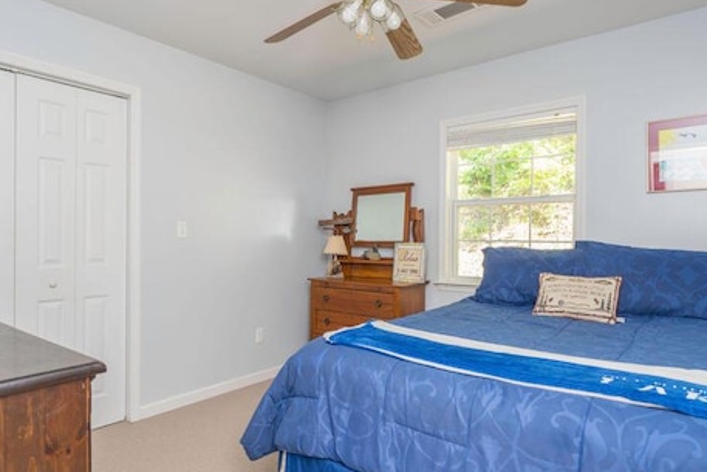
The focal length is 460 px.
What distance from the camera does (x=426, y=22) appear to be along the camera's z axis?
280 centimetres

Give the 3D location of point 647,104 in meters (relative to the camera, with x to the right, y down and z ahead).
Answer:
(1.74, -0.78, 2.91)

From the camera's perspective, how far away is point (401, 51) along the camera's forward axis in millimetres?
2330

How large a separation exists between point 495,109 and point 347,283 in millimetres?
1696

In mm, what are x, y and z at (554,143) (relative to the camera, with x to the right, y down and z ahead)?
(1370, -634, 3308)

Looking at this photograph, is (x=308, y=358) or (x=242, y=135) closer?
(x=308, y=358)

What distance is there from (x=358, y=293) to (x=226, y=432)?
4.58 ft

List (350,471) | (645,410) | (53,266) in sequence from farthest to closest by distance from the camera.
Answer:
1. (53,266)
2. (350,471)
3. (645,410)

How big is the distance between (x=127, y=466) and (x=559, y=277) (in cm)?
250

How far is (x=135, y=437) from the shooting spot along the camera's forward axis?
2617 millimetres

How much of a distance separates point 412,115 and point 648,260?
202 cm

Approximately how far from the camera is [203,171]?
10.8 ft

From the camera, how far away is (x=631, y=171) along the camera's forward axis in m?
2.96

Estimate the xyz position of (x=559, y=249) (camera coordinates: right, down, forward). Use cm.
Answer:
(129, 9, 303)

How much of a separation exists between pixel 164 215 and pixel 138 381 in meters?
1.09

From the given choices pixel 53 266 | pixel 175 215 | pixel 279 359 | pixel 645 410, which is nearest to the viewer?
pixel 645 410

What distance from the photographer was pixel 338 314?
3.73 meters

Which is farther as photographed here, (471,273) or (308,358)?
(471,273)

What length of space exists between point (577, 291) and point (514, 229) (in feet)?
3.25

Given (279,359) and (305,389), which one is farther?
(279,359)

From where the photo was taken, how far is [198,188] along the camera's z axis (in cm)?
327

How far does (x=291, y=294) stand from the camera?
4.05m

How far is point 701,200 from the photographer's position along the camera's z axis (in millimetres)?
2758
